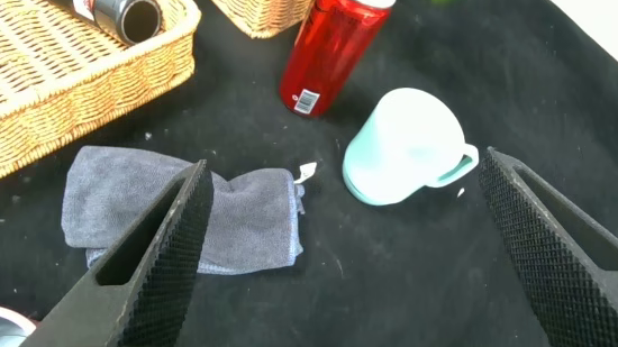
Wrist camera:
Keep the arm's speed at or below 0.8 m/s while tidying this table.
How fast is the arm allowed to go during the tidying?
The arm may move at up to 0.8 m/s.

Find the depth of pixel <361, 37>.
About 0.279 metres

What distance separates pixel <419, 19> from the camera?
About 0.501 metres

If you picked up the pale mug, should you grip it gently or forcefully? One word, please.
Gently

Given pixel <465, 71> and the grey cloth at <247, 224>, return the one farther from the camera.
Pixel <465, 71>

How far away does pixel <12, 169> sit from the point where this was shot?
About 0.265 metres

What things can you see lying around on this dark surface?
Grey cloth, pale mug, red cylinder, wicker baskets

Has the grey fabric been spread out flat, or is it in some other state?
It is folded into a thick bundle.

